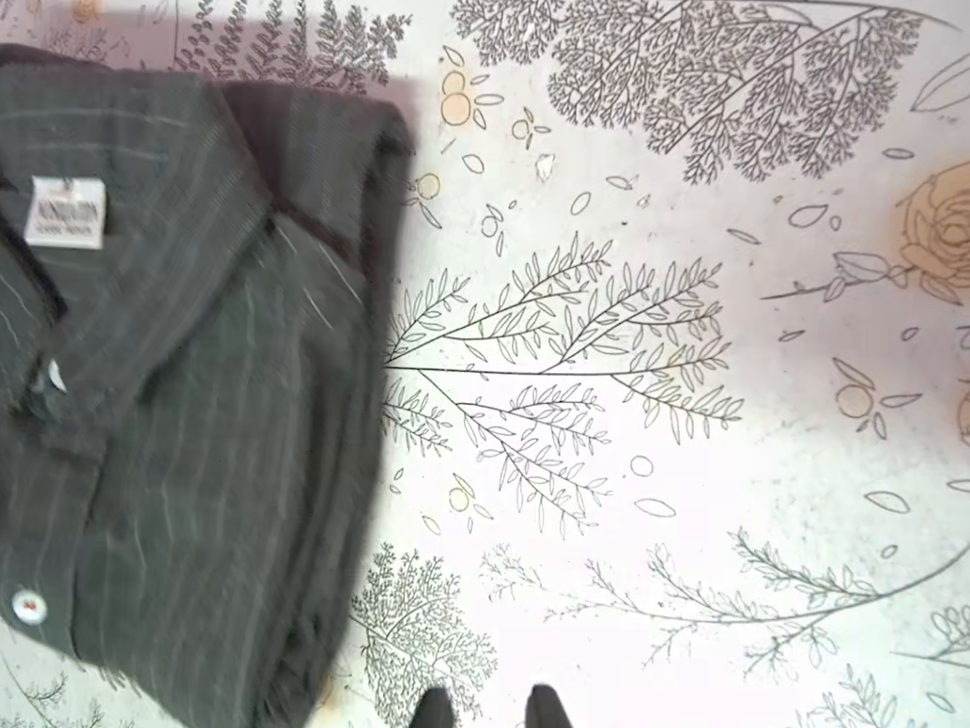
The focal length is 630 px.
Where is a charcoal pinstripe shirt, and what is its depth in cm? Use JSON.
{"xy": [126, 484], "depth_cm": 23.4}
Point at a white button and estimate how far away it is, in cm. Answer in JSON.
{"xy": [32, 609], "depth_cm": 24.8}
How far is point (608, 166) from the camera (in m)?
0.18
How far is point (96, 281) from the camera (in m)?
0.23
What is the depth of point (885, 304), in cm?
15.1
